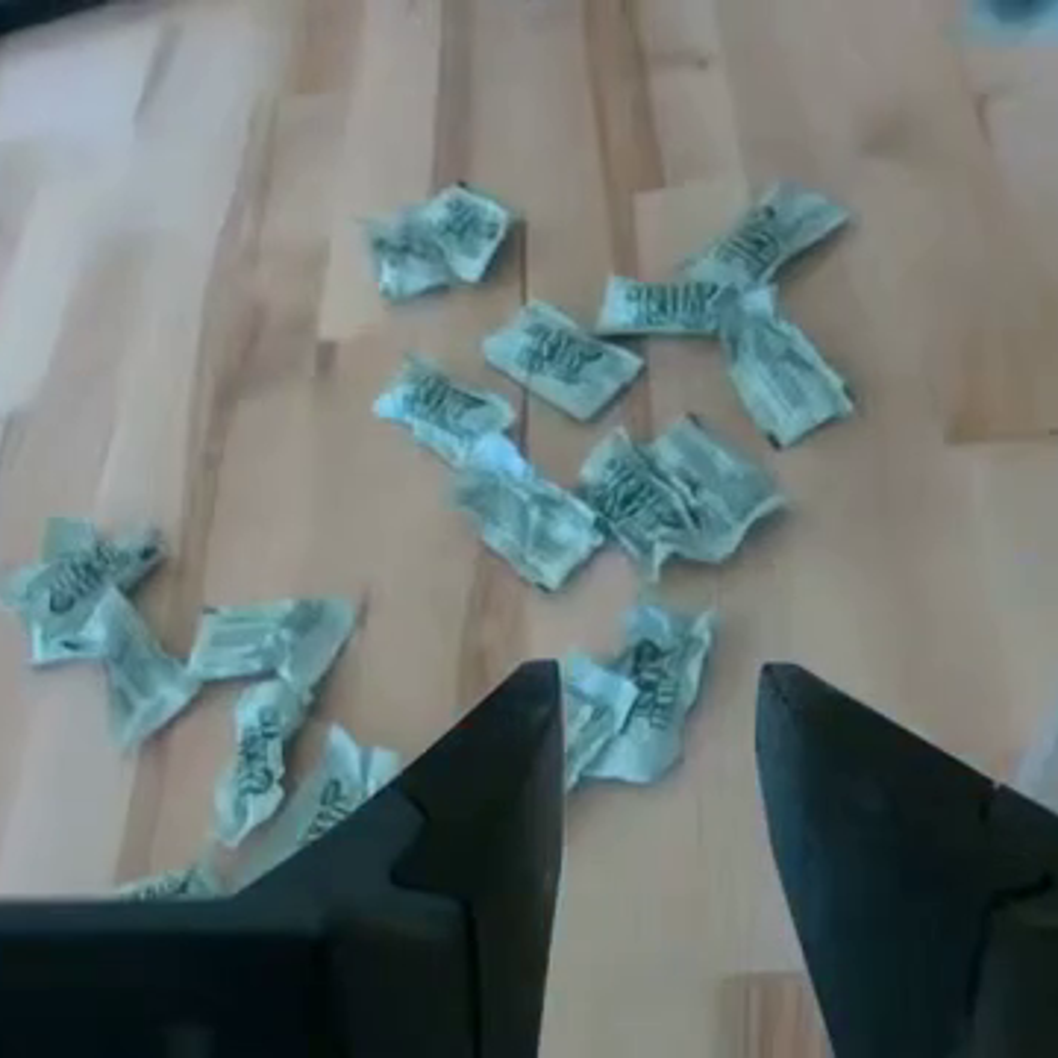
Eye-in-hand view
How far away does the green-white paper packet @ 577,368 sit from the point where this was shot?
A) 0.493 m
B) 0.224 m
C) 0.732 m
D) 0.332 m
D
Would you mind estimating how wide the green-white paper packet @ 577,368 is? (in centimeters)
2.8 cm.
